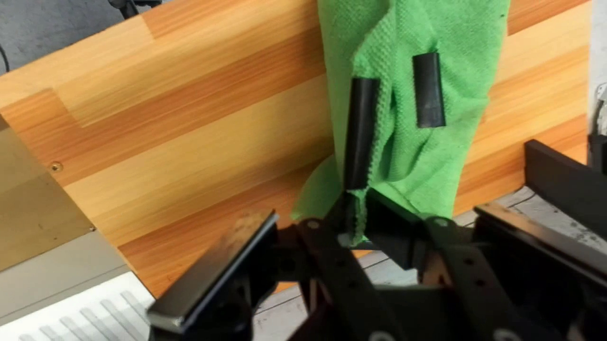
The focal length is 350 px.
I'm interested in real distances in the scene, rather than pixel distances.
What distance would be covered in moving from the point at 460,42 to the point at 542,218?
0.567ft

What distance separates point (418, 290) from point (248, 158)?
0.635 feet

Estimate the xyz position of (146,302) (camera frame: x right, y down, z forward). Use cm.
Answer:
(-14.8, 12.3, 32.6)

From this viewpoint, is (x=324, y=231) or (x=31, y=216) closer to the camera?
(x=324, y=231)

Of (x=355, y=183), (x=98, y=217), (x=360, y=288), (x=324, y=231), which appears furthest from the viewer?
(x=98, y=217)

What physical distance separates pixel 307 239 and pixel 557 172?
25.0cm

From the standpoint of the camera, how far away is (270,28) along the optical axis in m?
0.23

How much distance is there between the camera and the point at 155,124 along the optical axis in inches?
9.77

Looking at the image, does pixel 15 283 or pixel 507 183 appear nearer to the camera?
pixel 507 183

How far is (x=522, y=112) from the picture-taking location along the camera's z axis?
0.28 meters

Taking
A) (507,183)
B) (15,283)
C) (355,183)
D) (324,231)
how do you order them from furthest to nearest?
(15,283)
(507,183)
(355,183)
(324,231)

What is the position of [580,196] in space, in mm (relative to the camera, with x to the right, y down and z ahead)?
(204, 18, 256)

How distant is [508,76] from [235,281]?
26.5 cm

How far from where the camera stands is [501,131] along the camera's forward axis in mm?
286

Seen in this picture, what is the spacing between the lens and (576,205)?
263 mm

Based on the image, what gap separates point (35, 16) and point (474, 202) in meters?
0.85

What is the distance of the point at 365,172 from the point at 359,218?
0.03 m

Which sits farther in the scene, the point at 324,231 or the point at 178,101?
the point at 178,101

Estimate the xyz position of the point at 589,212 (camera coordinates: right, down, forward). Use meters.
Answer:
(0.208, 0.030, 0.254)

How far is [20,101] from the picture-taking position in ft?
0.74

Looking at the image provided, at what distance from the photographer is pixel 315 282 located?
104 millimetres

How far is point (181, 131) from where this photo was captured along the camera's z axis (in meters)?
0.25

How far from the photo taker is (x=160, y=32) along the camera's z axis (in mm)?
224
